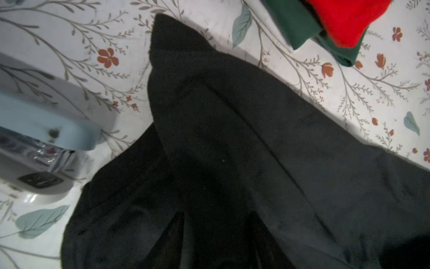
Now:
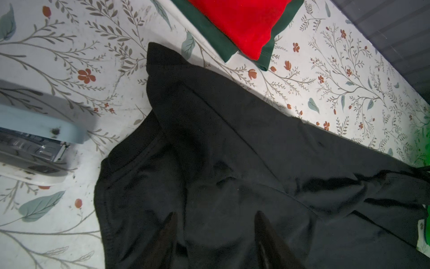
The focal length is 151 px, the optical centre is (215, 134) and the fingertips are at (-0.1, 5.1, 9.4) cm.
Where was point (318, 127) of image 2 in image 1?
[410, 161]
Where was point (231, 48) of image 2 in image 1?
[309, 28]
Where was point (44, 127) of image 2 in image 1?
[40, 126]
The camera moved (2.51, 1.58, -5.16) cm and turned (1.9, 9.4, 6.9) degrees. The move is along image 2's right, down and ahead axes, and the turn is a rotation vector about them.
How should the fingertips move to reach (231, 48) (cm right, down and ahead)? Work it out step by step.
Same point in image 1: (309, 28)
Lens distortion: small
With the camera's turn undone = (309, 28) rotated by (-1.9, -9.4, -6.9) degrees = (265, 35)
Disparity in x = 265 − 231 = 34 px
Pixels from centre = 265 − 215 = 50 px
Depth = (focal length × move right − pixels from centre × move ahead) ÷ disparity = (151 × 2.51 − 50 × (-5.16)) ÷ 34 = (379.01 − (-258)) ÷ 34 = 637.01 ÷ 34 = 18.7 cm
Right of the camera ≈ 2.0 cm
Down from the camera ≈ -10.0 cm
Offset = (right, down, depth) − fingertips = (2.0, -10.0, 18.7) − (-0.1, 5.1, 9.4) = (2.1, -15.1, 9.3) cm
Between the fingers? no
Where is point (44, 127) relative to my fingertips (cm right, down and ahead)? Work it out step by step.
Same point in image 1: (40, 126)
Lens distortion: small
With the camera's turn undone = (40, 126) rotated by (-1.9, -9.4, -6.9) degrees = (-32, 158)
Disparity in x = -32 − 44 = -76 px
Pixels from centre = -32 − 215 = -247 px
Depth = (focal length × move right − pixels from centre × move ahead) ÷ disparity = (151 × 2.51 − (-247) × (-5.16)) ÷ (-76) = (379.01 − 1274.52) ÷ (-76) = -895.51 ÷ (-76) = 11.8 cm
Right of the camera = (x − centre x) × depth ÷ focal length = (44 − 215) × 11.8 ÷ 151 = -13.4 cm
Down from the camera = (y − centre y) × depth ÷ focal length = (127 − 134) × 11.8 ÷ 151 = -0.5 cm
Offset = (right, down, depth) − fingertips = (-13.4, -0.5, 11.8) − (-0.1, 5.1, 9.4) = (-13.3, -5.6, 2.4) cm
Between the fingers? no
